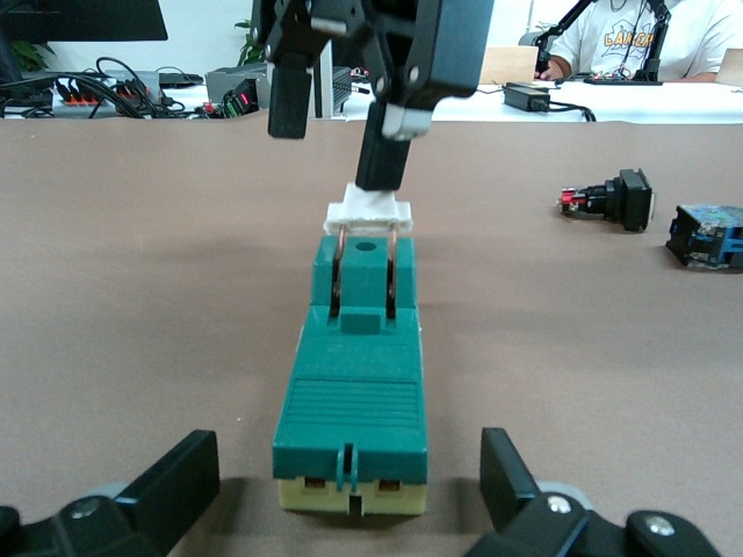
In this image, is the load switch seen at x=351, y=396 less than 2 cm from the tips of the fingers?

no

